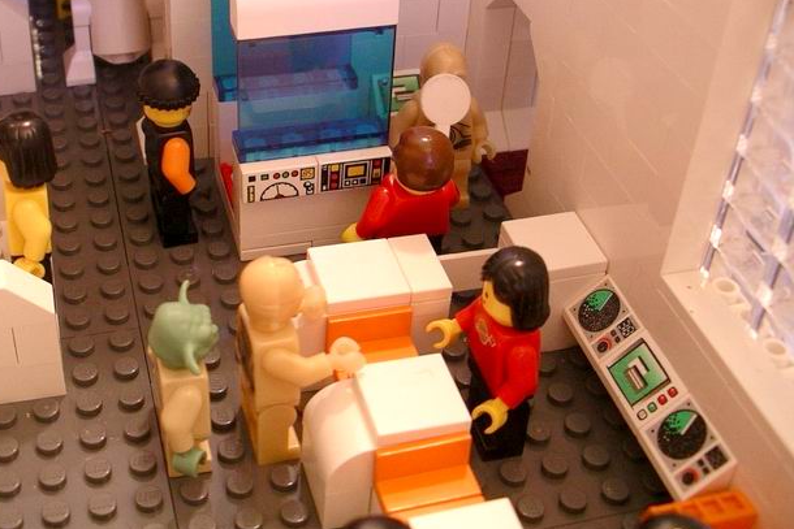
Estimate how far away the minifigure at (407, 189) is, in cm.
23.1
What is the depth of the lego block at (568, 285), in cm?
22.6
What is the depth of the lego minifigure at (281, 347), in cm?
19.7
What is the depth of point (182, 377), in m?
0.190
